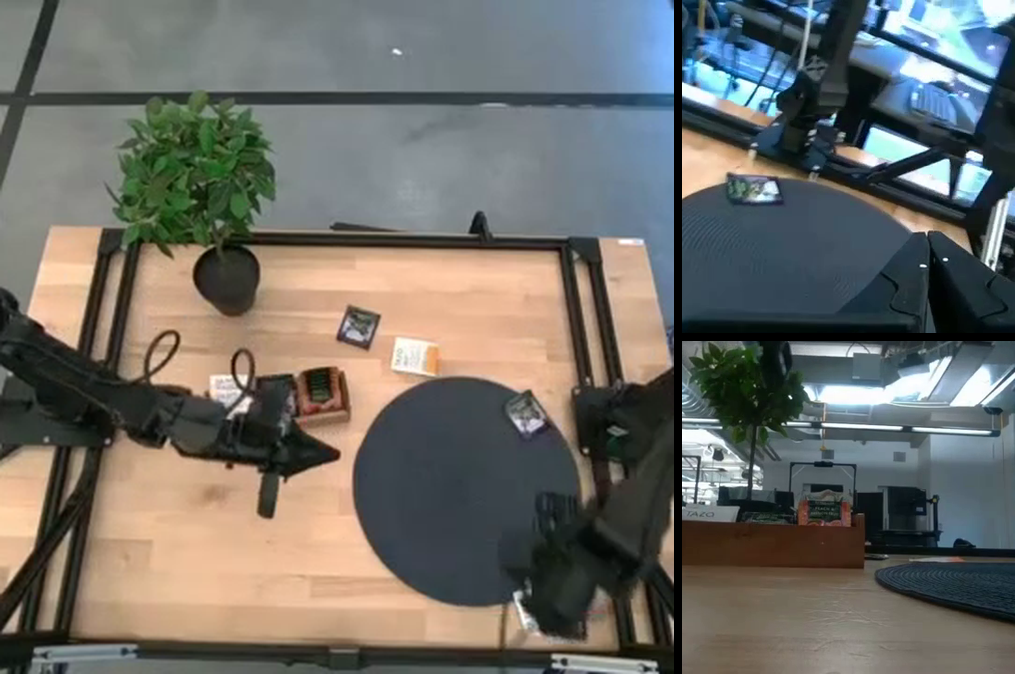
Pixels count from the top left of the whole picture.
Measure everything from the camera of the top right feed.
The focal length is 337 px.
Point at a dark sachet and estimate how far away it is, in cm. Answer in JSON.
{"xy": [754, 189], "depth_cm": 48.4}
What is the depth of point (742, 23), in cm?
88.5
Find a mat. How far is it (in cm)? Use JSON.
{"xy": [759, 258], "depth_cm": 38.6}
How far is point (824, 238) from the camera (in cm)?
46.2
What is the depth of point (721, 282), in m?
0.341
